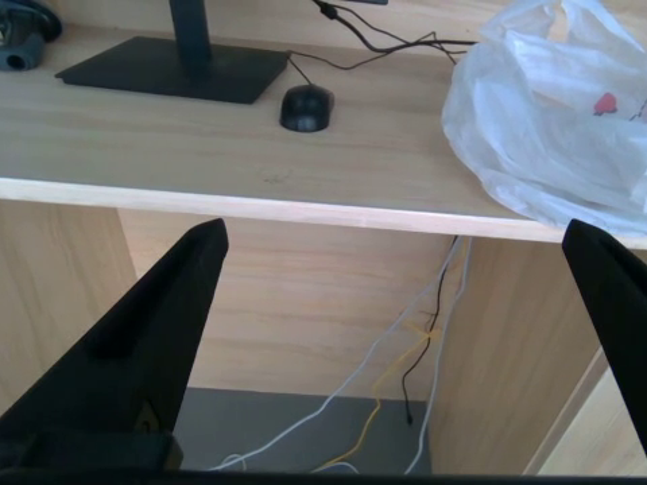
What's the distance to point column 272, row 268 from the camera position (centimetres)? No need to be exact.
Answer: 103 cm.
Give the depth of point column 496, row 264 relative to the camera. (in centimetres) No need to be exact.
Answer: Roughly 74 cm from the viewpoint.
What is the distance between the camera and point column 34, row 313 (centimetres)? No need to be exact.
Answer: It's 77 cm away.
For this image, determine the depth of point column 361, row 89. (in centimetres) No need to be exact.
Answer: It's roughly 59 cm from the lens.
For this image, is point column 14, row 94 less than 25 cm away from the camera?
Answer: No
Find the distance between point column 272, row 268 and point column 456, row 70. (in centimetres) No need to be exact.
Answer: It's about 70 cm.
